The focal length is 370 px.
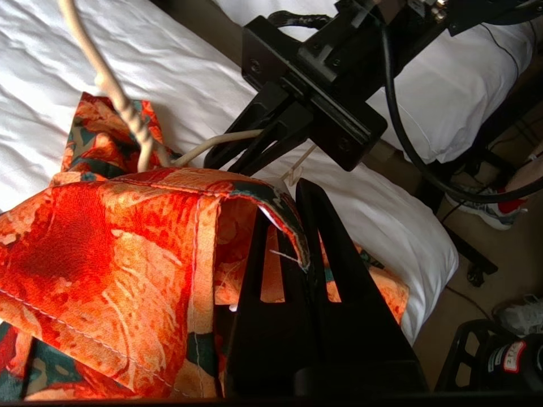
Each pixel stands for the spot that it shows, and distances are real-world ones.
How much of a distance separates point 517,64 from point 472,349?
858mm

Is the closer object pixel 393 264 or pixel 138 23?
pixel 393 264

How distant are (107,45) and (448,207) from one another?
4.404 feet

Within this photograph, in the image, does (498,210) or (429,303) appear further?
(498,210)

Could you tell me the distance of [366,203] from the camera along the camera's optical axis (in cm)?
56.0

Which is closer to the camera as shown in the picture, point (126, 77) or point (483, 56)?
point (126, 77)

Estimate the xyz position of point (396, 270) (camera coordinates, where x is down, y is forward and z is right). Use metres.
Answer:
(0.095, 0.520, 0.174)

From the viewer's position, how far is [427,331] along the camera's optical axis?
3.880 ft

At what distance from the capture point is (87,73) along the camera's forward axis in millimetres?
539

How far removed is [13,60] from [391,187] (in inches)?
23.69

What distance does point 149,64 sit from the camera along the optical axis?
0.58 m

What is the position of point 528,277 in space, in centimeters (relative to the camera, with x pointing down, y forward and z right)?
(28.2, 141.8, 97.5)

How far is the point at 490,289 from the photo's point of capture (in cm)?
133.9

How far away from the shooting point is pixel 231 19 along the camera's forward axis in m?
1.15

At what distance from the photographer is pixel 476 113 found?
3.206 feet

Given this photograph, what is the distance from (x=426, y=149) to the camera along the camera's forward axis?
1092 mm

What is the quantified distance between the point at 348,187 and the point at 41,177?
0.42 metres
